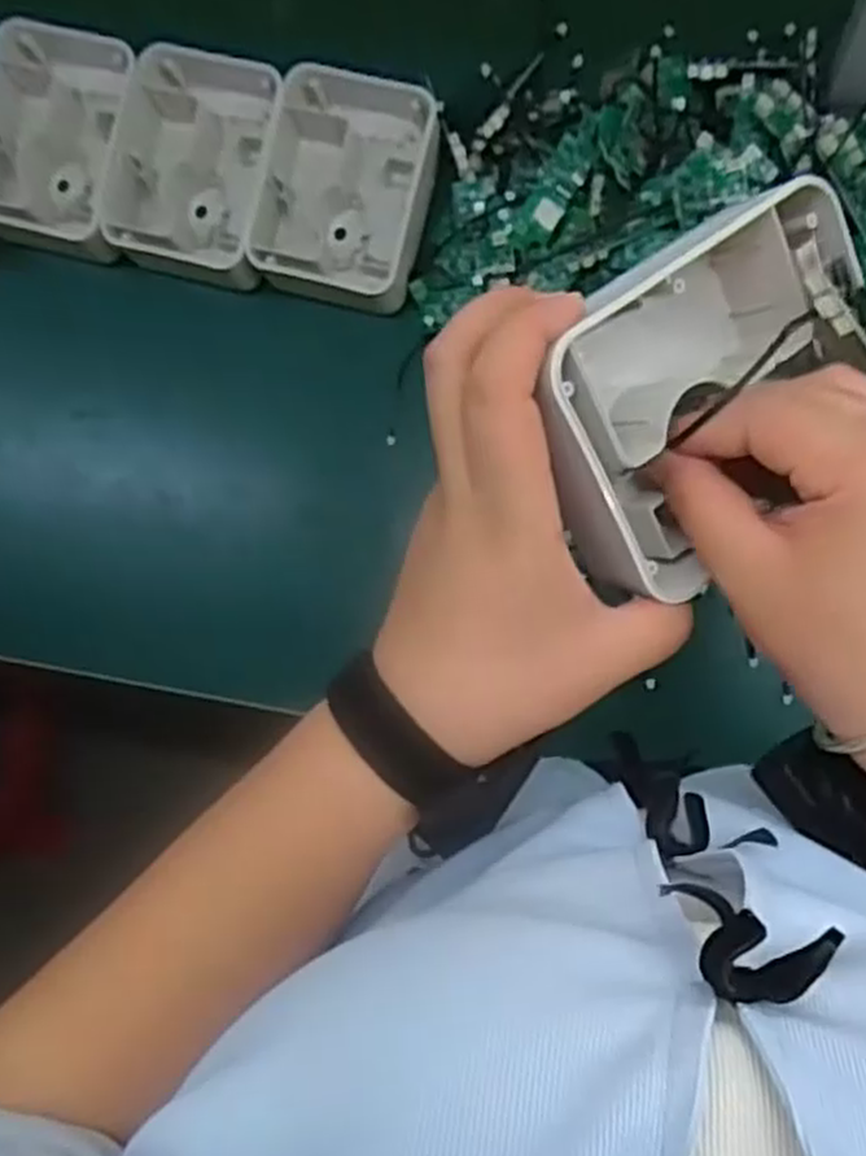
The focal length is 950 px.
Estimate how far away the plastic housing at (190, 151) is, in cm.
60.6
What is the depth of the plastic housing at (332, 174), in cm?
60.3
